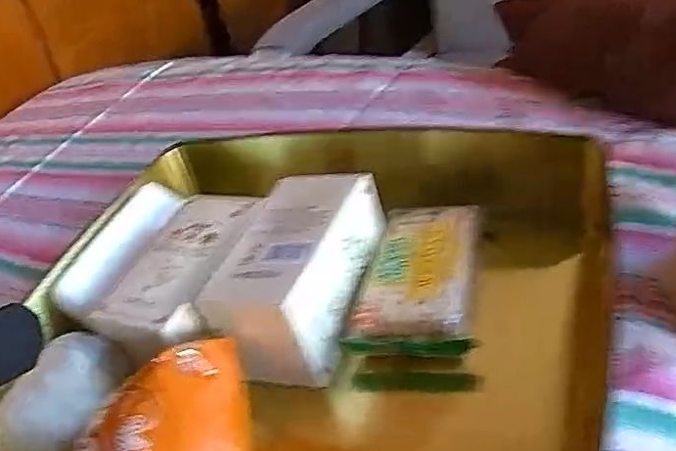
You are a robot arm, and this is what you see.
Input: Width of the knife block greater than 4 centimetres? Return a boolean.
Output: Can't see any knife block.
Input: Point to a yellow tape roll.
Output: Yellow tape roll not visible.
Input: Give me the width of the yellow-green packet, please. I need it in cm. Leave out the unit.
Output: 5.1
